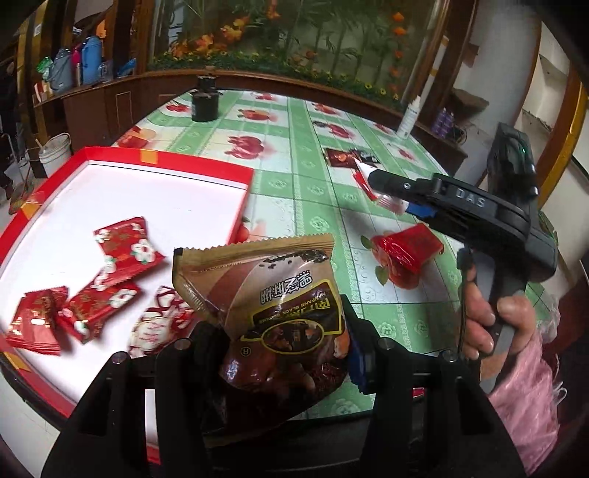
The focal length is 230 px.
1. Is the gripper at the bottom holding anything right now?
Yes, it is holding a shiny brown and gold snack bag.
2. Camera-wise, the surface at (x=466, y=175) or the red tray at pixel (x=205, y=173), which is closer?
Pretty sure it's the red tray at pixel (x=205, y=173).
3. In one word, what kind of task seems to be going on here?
Sorting
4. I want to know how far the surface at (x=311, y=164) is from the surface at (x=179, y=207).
22.4 centimetres or so.
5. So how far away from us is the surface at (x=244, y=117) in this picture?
Roughly 44.1 centimetres from the viewpoint.
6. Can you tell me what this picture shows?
A gripper holds a packaged snack above a table with a green and white patterned cloth, beside a red-rimmed tray of small red packets, while a hand on the right grips another black handheld device.
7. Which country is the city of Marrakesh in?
Morocco
